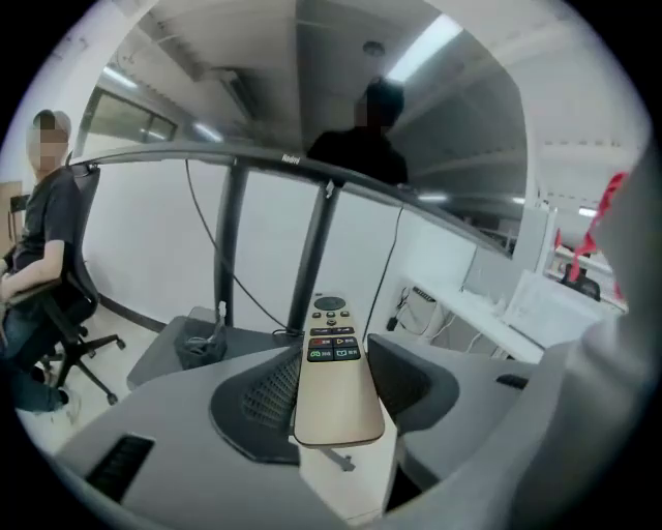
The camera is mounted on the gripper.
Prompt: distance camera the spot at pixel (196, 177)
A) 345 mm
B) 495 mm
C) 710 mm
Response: B

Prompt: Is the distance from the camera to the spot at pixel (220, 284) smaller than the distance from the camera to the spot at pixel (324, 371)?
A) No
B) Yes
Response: A

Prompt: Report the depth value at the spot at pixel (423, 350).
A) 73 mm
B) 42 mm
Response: A

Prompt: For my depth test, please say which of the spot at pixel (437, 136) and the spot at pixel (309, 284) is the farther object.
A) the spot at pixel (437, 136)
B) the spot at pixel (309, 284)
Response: B

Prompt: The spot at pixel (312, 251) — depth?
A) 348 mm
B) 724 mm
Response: A

